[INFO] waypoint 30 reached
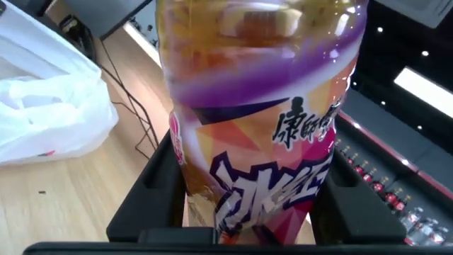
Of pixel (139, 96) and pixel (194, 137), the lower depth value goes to pixel (194, 137).
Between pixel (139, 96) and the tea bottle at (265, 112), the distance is 66.1 cm.
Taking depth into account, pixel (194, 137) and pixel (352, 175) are 5.8 cm apart.
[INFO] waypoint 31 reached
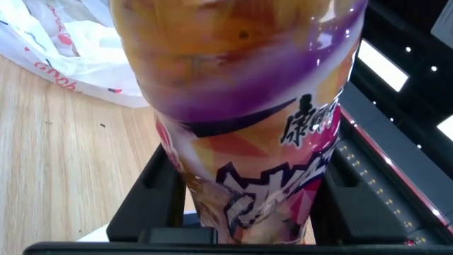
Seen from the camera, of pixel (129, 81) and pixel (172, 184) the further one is pixel (129, 81).
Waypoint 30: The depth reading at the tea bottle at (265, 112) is 6.2 cm.
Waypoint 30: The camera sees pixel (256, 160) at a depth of 6.8 cm.
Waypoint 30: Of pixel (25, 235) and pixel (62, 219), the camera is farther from pixel (62, 219).
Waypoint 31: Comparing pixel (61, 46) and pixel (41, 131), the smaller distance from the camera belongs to pixel (41, 131).
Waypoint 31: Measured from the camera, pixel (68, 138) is 20.9 cm away.
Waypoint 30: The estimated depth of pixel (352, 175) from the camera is 8.2 cm.
